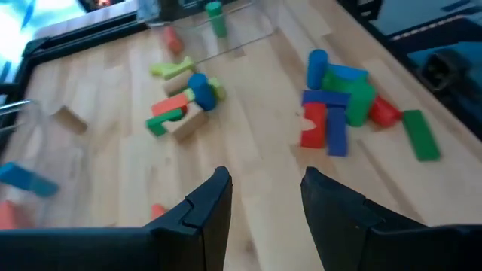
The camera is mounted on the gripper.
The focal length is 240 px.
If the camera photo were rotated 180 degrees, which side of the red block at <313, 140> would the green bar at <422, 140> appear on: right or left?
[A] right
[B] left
B
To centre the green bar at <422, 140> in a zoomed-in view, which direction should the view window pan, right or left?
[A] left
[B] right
B
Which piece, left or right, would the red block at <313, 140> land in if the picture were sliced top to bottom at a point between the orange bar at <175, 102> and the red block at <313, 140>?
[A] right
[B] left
A
